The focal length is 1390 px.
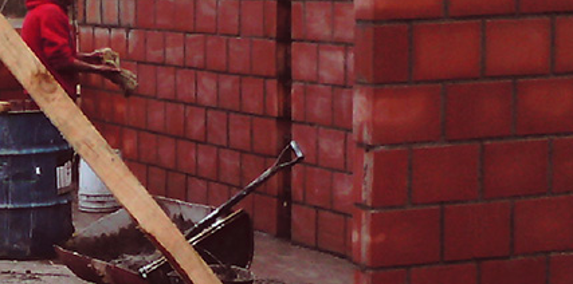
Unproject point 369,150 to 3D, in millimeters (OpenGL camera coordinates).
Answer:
(303, -32, -5061)

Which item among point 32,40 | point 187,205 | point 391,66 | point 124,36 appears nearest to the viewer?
point 391,66

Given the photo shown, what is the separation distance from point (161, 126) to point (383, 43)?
16.8 ft

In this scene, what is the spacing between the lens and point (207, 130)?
9.41 meters

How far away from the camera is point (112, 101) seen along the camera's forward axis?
35.5 feet

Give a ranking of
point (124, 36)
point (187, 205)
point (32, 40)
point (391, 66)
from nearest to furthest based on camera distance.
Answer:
point (391, 66)
point (187, 205)
point (32, 40)
point (124, 36)

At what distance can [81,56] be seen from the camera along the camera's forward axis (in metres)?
8.99

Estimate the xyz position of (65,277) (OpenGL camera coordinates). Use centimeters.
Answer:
(-122, -75, -771)

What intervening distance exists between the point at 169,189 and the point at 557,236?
496 cm

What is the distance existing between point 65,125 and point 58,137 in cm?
303

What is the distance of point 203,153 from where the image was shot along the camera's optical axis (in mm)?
9479

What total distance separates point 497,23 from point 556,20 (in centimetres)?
26

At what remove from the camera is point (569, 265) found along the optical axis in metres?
5.42

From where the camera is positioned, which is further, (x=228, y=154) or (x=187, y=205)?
(x=228, y=154)

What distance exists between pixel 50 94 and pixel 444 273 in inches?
64.1

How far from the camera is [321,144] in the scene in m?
8.26

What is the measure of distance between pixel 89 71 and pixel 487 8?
408 centimetres

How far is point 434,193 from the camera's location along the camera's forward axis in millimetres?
5173

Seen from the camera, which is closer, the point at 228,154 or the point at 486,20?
the point at 486,20

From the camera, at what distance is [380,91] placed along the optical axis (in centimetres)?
504

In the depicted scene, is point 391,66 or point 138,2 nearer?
point 391,66

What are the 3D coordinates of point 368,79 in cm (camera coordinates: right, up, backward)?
(30, 23, -504)

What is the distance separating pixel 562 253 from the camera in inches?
212
